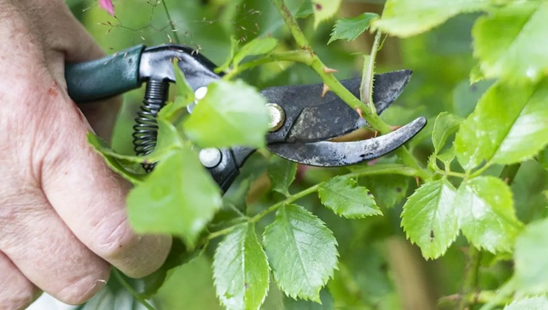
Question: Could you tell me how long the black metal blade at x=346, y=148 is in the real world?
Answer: 6.5 centimeters.

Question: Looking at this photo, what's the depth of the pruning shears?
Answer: 33.4 centimeters.

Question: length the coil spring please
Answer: 4.0 centimeters.

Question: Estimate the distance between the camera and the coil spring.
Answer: 34.9 centimeters.

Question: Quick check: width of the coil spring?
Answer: 0.9 centimeters.

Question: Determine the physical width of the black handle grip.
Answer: 1.8 centimeters.

